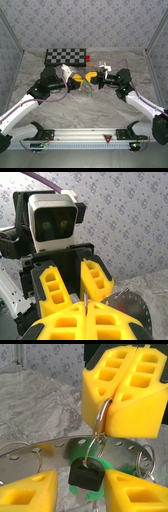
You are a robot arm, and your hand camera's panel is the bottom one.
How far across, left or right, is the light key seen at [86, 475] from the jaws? right 0.4 cm
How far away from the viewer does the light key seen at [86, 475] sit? 9.4 cm
